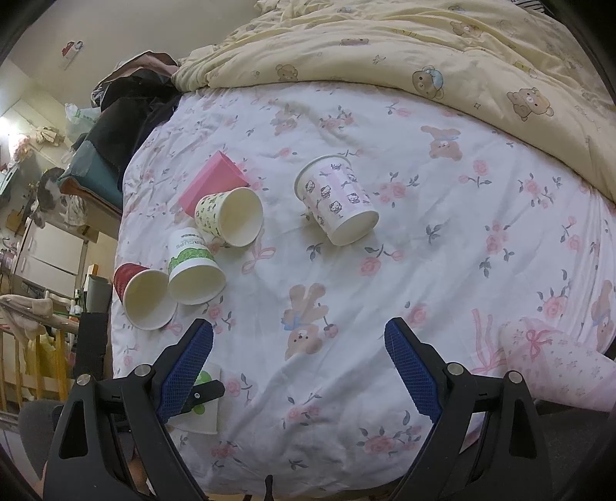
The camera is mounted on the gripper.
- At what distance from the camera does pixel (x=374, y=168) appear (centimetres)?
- 26.0 cm
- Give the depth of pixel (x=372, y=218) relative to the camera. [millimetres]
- 215 mm
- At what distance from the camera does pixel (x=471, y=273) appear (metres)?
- 0.171 m
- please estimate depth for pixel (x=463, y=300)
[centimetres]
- 16.5 cm
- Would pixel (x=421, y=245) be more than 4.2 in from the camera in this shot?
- Yes
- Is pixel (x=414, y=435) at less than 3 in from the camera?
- No
